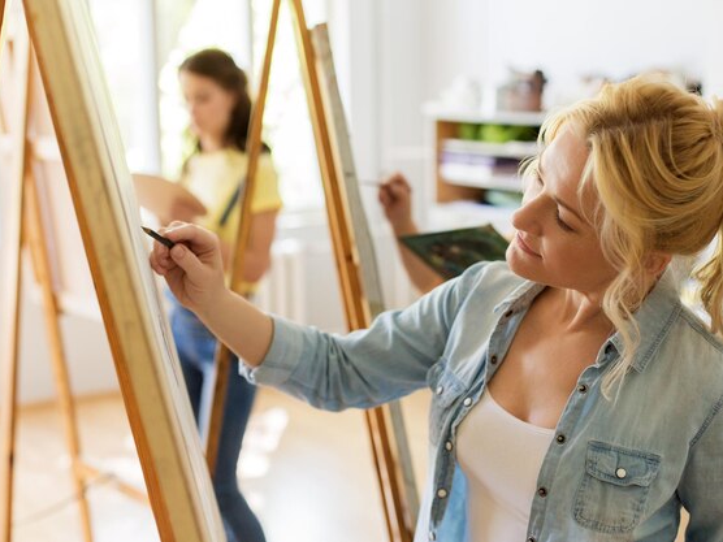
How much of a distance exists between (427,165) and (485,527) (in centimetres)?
411

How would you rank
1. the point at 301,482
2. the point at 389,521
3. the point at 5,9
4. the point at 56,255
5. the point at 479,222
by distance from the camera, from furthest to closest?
the point at 479,222, the point at 301,482, the point at 56,255, the point at 389,521, the point at 5,9

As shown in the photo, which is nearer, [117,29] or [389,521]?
[389,521]

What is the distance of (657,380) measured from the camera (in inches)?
45.7

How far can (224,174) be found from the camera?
2584 millimetres

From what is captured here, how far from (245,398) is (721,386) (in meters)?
1.28

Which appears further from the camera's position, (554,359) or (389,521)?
(389,521)

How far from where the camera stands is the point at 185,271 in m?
1.22

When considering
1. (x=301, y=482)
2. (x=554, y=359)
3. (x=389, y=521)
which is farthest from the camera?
(x=301, y=482)

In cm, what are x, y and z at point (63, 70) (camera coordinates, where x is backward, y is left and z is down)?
(-69, 19, -13)

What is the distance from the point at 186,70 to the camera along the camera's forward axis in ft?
8.57

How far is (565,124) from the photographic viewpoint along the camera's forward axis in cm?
118

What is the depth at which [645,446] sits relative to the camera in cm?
114

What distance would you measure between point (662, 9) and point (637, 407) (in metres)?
3.13

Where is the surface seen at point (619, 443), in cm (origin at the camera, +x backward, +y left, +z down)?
(-115, -28, 18)

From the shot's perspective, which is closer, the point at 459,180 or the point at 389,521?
the point at 389,521

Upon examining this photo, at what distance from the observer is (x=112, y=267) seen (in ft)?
2.29

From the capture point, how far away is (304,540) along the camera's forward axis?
3.20 m

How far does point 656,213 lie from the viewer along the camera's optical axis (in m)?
1.10

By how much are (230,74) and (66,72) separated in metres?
1.95

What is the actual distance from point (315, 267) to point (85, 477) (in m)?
2.46

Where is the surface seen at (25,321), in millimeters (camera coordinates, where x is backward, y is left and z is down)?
(-4287, 1338, 202)

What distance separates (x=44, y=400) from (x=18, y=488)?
2.92 feet
